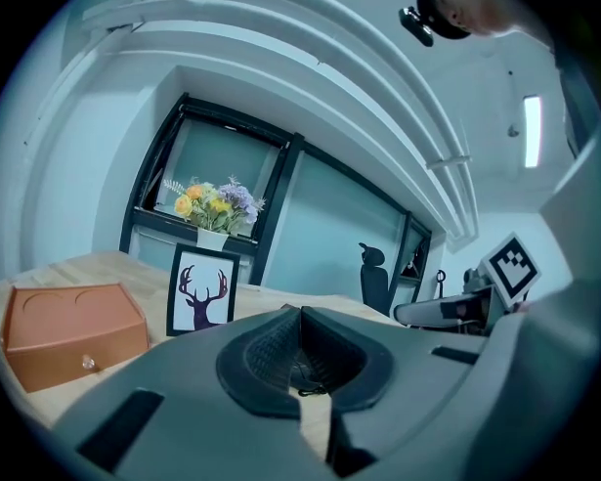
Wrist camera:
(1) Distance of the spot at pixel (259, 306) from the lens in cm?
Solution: approximately 51.7 cm
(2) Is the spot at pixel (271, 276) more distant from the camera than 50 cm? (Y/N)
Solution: Y
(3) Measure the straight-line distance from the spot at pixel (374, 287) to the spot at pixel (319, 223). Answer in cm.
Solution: approximately 66.6 cm
